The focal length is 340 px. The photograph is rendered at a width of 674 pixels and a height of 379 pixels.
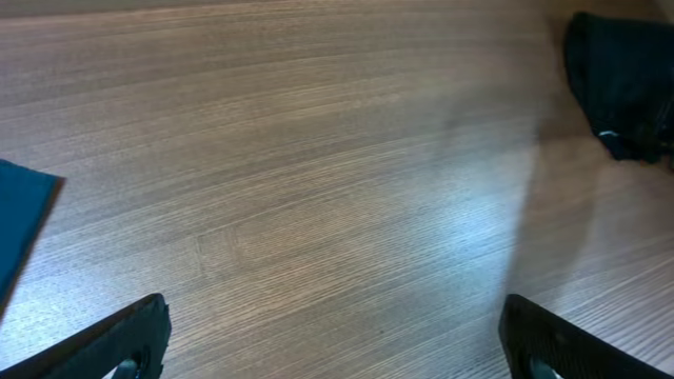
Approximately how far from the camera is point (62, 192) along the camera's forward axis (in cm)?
32.6

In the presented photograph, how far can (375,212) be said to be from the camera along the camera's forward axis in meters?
0.402

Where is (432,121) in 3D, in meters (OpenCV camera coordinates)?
(0.127, -0.093, 0.461)

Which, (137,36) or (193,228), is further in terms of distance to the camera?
(137,36)

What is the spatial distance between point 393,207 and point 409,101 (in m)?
0.153

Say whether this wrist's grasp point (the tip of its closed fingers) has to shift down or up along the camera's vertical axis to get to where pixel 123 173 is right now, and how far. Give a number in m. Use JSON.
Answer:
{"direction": "up", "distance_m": 0.051}

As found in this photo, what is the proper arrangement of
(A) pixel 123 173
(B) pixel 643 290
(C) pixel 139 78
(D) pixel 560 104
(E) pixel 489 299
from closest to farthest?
(A) pixel 123 173, (C) pixel 139 78, (E) pixel 489 299, (B) pixel 643 290, (D) pixel 560 104

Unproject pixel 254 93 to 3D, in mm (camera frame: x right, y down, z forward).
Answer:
(-100, -116, 407)

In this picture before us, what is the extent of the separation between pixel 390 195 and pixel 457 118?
160mm

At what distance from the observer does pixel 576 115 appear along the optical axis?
21.13 inches

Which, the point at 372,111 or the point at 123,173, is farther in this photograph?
the point at 372,111

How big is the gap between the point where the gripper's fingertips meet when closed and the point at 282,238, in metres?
0.277

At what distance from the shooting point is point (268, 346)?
33.2 cm

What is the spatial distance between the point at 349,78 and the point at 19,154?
36.1cm

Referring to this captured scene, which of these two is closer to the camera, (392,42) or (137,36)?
(137,36)

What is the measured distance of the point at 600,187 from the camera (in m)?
0.504

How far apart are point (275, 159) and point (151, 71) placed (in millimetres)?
172

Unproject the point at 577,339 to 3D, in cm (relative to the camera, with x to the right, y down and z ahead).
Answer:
(4.8, 3.0, 6.7)

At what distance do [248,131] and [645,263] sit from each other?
57.7 cm

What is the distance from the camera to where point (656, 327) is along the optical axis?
0.456m

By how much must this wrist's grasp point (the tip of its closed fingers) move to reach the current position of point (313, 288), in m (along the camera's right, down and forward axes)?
(-0.025, 0.070, 0.263)

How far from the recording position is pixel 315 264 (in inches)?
14.41

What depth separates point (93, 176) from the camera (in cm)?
33.7

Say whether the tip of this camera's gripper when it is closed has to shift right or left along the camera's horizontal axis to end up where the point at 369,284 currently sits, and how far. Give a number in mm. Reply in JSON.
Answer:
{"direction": "right", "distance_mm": 35}

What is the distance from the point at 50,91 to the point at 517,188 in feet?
1.852

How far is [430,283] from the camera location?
393 millimetres

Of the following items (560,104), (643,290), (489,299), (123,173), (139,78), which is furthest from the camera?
(560,104)
